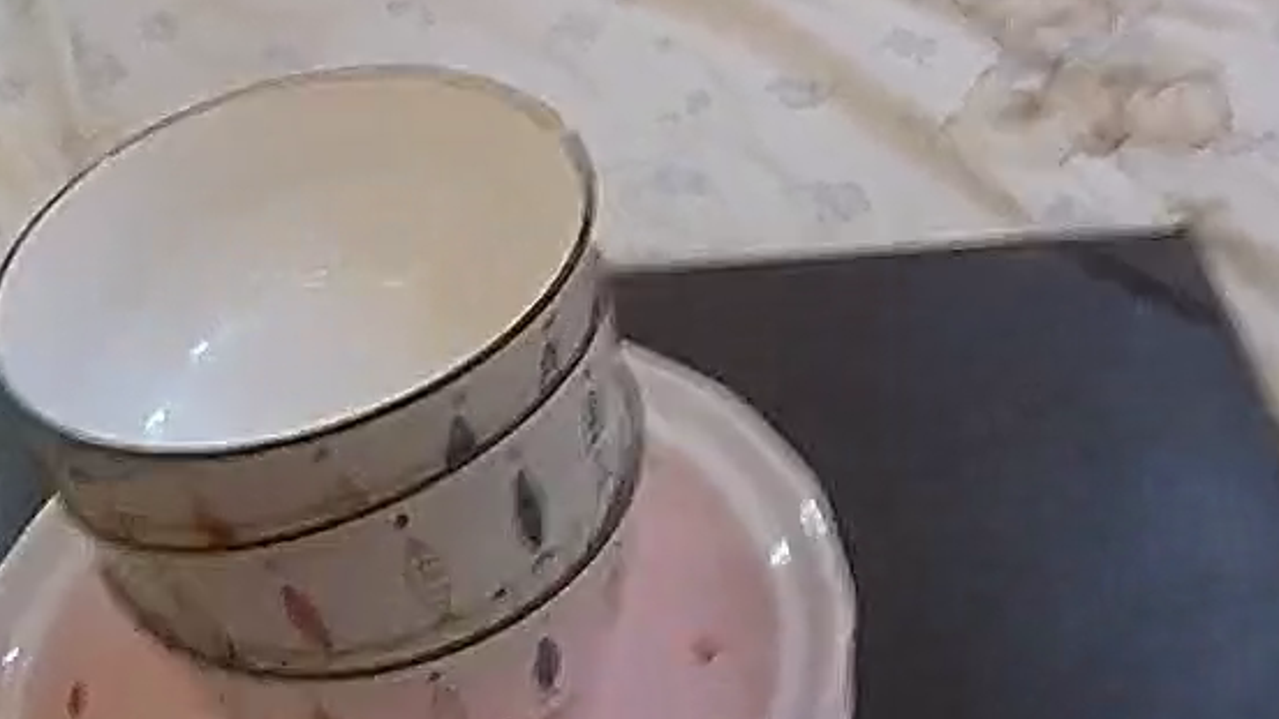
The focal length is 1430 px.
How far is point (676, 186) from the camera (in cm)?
48.5
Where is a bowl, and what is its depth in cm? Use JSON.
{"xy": [304, 299], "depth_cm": 27.7}
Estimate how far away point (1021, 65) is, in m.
0.518
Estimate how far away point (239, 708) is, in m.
0.257
